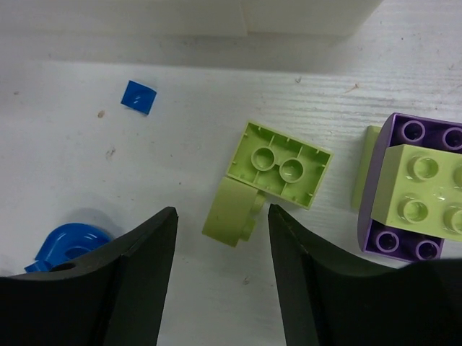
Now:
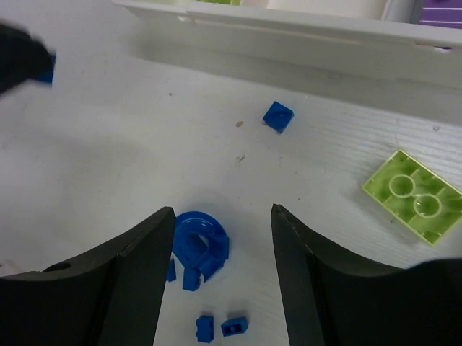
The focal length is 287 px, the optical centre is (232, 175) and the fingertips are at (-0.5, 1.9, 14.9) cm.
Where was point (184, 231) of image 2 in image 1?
[61, 249]
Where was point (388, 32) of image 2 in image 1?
out of view
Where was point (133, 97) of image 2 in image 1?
out of view
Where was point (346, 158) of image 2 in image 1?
[218, 128]
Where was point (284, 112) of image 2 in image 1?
[142, 92]
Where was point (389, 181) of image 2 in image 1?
[251, 157]
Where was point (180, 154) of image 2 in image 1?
[44, 161]
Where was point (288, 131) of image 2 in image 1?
[154, 111]
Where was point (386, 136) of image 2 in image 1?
[253, 97]
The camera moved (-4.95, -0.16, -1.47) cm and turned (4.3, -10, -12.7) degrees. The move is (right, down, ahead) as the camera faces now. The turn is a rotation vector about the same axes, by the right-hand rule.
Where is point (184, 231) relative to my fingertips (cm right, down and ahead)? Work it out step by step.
Match in image 1: (61, 249)
Lens distortion: small
Without the rotation = (61, 249) rotated by (-4.3, 10, 12.7) degrees = (108, 233)
Disparity in x = 108 - 184 = -76 px
Pixels from centre = 108 - 232 = -124 px
Depth = (focal length * move right - pixels from centre * move ahead) / disparity = (287 * (-4.95) - (-124) * (-1.47)) / (-76) = (-1420.65 - 182.28) / (-76) = -1602.93 / (-76) = 21.1 cm
Right of the camera = (x - centre x) * depth / focal length = (184 - 232) * 21.1 / 287 = -3.5 cm
Down from the camera = (y - centre y) * depth / focal length = (231 - 175) * 21.1 / 287 = 4.1 cm
Offset = (right, down, depth) - fingertips = (-3.5, 4.1, 21.1) - (-0.5, 1.9, 14.9) = (-3.0, 2.2, 6.2) cm
Between the fingers? no
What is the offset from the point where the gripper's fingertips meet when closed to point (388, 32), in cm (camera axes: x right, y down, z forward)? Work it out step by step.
Match in image 1: out of view, so can't triangulate
Depth ~ 13.2 cm
Right of the camera ~ 7.3 cm
Down from the camera ~ -6.7 cm
Offset = (right, down, depth) - fingertips = (7.3, -6.7, 13.2) - (-0.5, 1.9, 14.9) = (7.8, -8.6, -1.7) cm
Between the fingers? no
